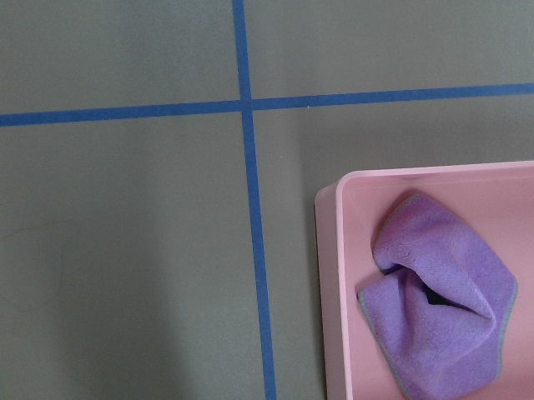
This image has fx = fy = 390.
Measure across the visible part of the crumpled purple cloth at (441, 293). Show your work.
True size ≈ 13.6 cm
Opposite edges: (370, 329), (503, 263)
Size in pixels = sqrt((503 - 370)^2 + (329 - 263)^2) = 148 px
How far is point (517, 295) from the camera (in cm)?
38.2
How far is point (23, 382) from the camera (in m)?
0.330
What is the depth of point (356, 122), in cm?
35.9
